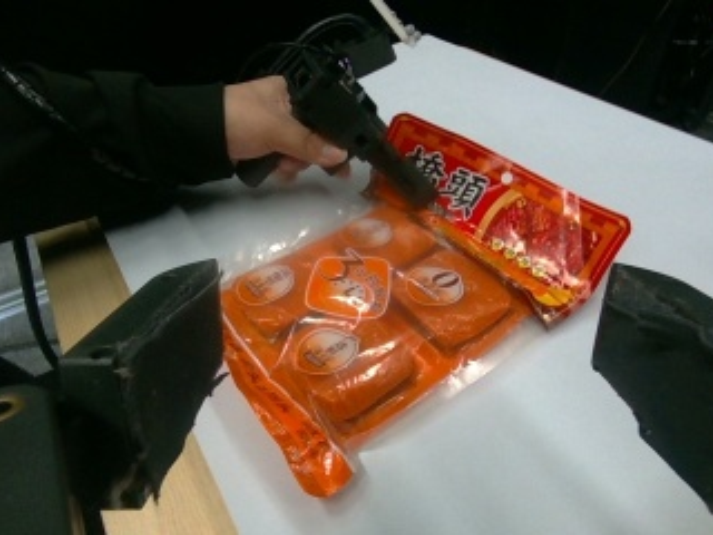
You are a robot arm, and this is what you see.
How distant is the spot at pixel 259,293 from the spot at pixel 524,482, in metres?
Roughly 0.177 m in a straight line.

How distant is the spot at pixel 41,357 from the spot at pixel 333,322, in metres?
Roughly 1.075 m in a straight line.

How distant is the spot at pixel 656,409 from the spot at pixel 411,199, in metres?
Roughly 0.292 m in a straight line.

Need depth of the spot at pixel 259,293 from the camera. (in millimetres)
297 mm or so.

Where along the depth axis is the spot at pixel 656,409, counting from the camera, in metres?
Approximately 0.079 m.

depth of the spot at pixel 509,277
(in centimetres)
Maybe 30.2 cm.

